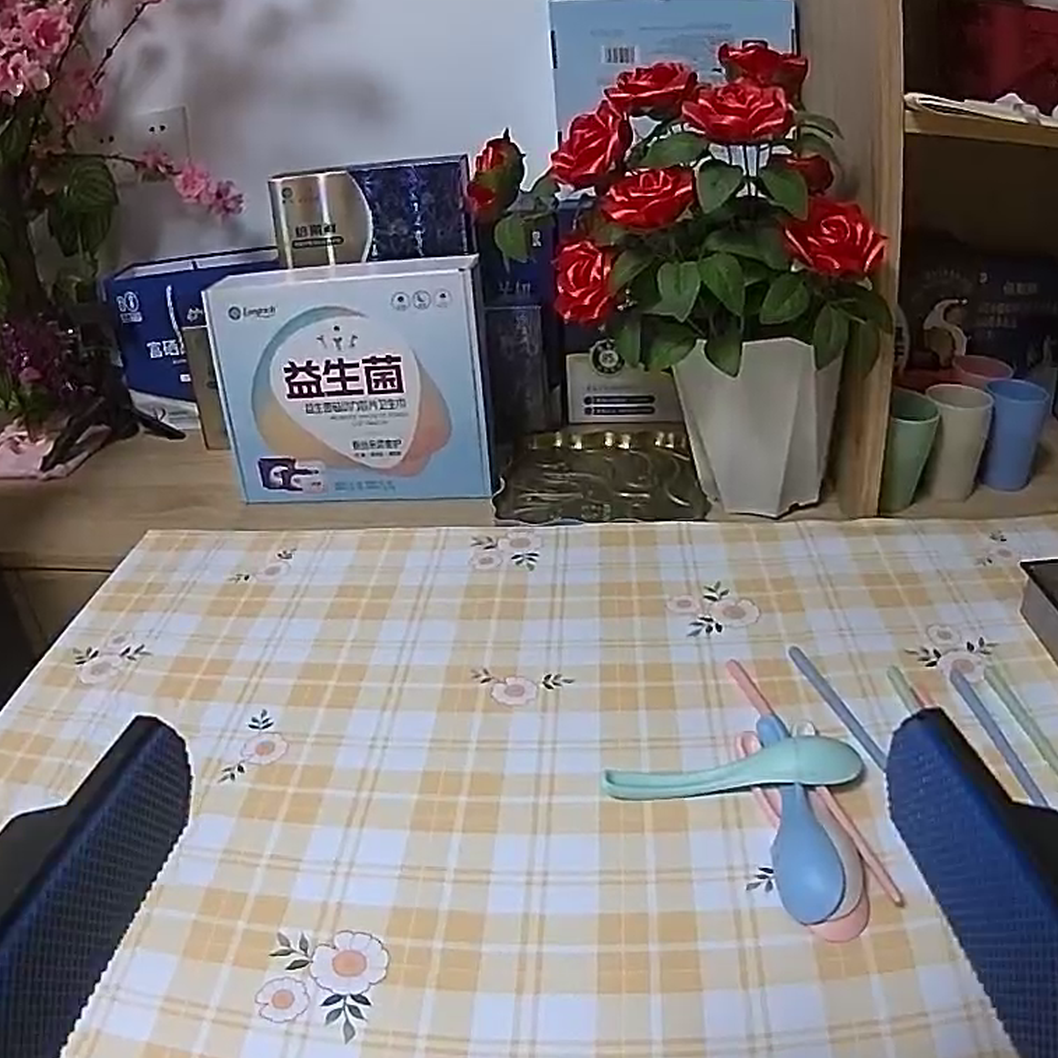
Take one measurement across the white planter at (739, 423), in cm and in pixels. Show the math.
Real span: about 13.4 cm
Edge pixels: (686, 417), (830, 434)
Apparent span = sqrt((830 - 686)^2 + (434 - 417)^2) = 145 px
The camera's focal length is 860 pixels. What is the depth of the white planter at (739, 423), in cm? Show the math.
Depth = focal length * real span / apparent span = 860 * 13.4 / 145 = 79.5 cm
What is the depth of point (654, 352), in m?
0.696
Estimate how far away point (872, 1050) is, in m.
0.295
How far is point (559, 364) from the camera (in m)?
0.990
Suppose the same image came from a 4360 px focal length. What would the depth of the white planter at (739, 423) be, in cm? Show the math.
Depth = focal length * real span / apparent span = 4360 * 13.4 / 145 = 402.9 cm
